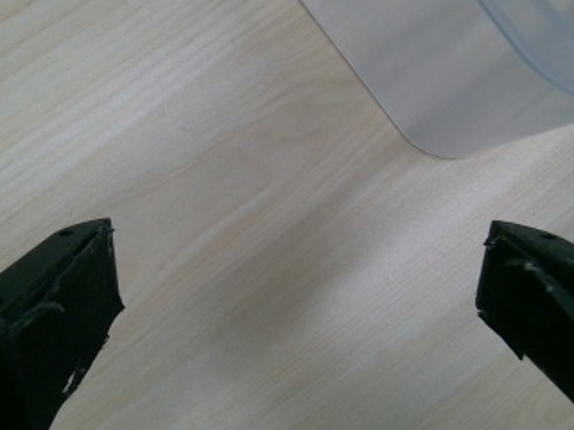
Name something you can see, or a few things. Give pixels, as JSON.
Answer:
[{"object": "clear plastic box", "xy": [456, 81]}]

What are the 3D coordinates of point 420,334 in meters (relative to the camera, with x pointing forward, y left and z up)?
(0.179, -0.060, -0.054)

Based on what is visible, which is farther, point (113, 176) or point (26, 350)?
point (113, 176)

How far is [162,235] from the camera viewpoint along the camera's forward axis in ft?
0.570

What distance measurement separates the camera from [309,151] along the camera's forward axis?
0.179 metres

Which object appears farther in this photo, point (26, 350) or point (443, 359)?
point (443, 359)

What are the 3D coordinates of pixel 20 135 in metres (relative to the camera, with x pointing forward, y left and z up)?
(0.172, 0.124, 0.037)

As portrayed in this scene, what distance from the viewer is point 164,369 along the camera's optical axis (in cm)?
17.2

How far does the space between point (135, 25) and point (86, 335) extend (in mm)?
154

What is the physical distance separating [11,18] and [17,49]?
1.5 cm

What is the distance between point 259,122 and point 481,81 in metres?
0.093

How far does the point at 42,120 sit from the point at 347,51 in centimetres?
14.5

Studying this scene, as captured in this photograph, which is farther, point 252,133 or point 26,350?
point 252,133

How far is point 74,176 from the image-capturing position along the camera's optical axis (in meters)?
0.173

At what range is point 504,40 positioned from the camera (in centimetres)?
9.6

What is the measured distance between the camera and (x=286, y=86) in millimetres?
180

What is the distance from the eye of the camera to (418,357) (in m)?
0.178

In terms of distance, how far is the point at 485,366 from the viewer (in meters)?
0.180
